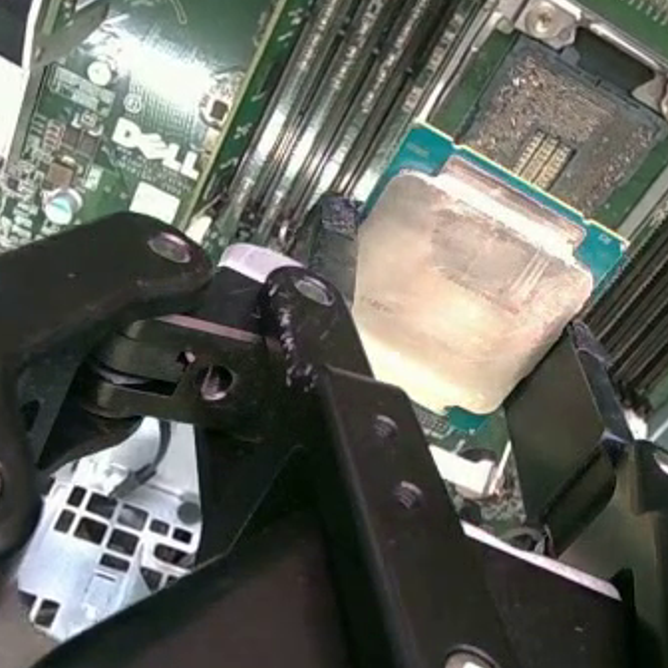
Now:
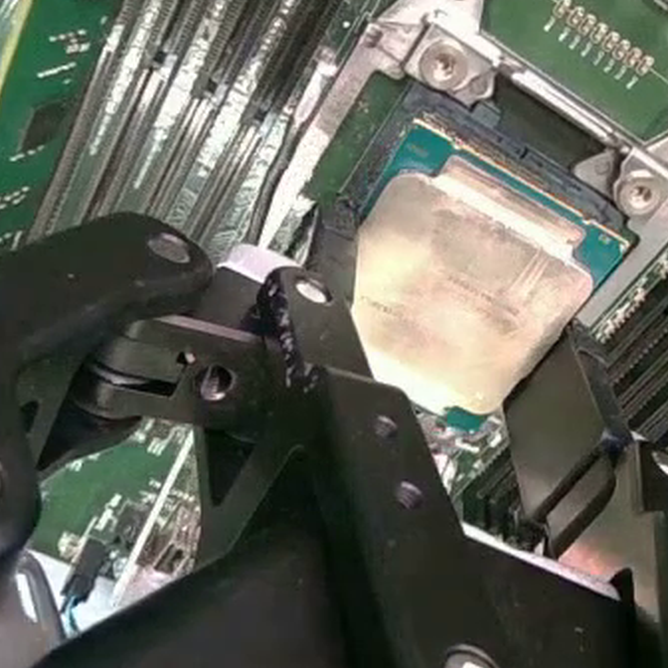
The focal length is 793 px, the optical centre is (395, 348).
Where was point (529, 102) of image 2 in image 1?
[601, 44]
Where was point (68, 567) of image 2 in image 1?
hidden
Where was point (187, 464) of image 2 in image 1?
hidden
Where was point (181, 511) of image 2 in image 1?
hidden
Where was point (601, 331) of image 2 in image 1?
[655, 217]
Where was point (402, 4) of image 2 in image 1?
out of view
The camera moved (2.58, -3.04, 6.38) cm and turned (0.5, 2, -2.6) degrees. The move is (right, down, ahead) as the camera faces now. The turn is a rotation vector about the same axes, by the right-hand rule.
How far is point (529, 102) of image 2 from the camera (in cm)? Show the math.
In image 1: (601, 44)
Lens distortion: small
Without the rotation = (601, 44) rotated by (-0.5, -2, 2.6) degrees = (584, 63)
Shift in x = 584 - 529 = 55 px
Pixels from centre = 584 - 395 = 189 px
Depth = (focal length * move right - pixels from centre * move ahead) / shift = (793 * 2.58 - 189 * 6.38) / 55 = (2045.94 - 1205.82) / 55 = 840.12 / 55 = 15.3 cm
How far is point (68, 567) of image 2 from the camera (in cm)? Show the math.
In image 1: hidden, so can't triangulate
Depth by eye ≈ 22.7 cm
